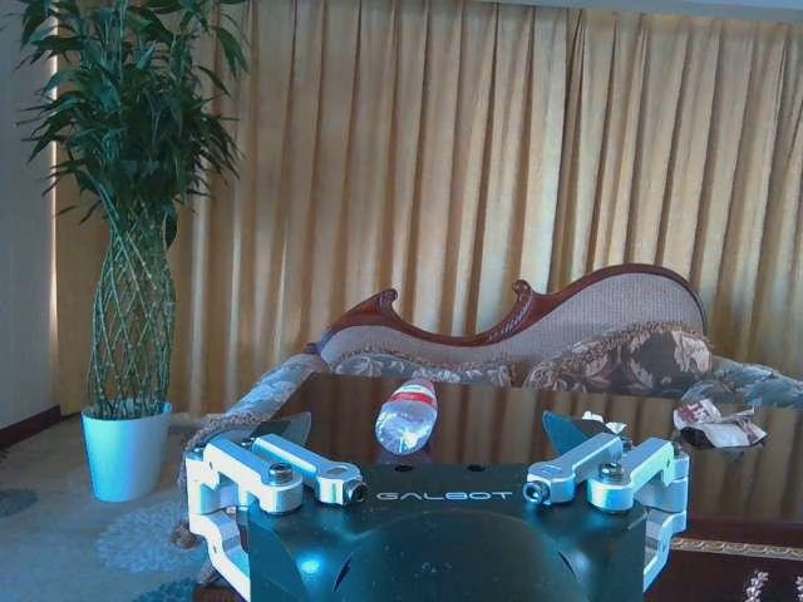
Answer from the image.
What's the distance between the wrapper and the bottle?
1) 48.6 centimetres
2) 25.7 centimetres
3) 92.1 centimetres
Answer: 1)
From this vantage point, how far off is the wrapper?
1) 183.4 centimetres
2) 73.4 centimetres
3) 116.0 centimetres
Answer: 2)
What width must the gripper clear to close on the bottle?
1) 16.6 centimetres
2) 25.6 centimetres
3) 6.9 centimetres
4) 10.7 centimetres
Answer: 3)
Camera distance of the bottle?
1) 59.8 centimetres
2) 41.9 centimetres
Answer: 1)
